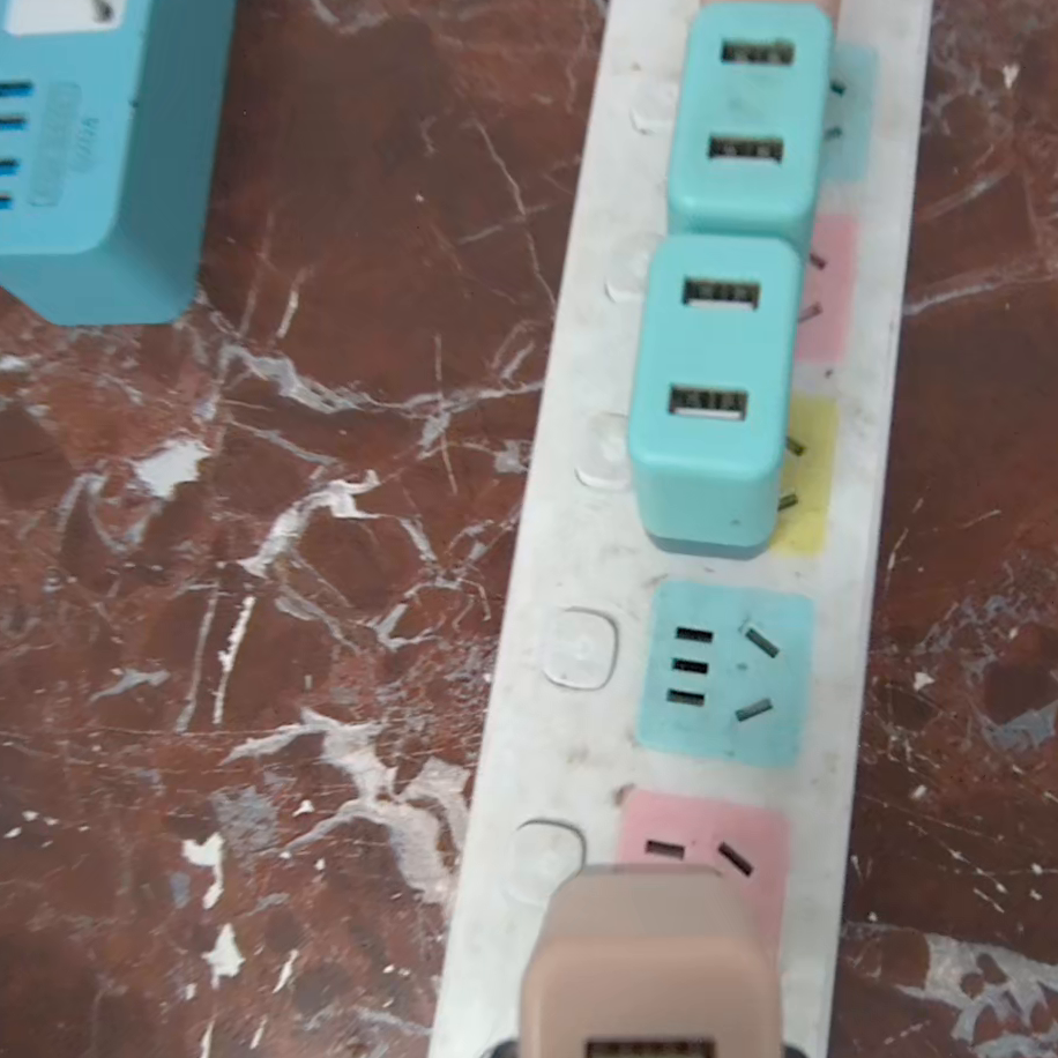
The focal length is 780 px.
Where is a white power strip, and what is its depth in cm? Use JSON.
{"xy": [564, 766], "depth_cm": 16.4}
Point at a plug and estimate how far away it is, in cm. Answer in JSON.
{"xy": [755, 54], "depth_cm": 13.6}
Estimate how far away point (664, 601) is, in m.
0.17
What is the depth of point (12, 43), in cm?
21.1
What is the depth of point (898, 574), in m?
0.19
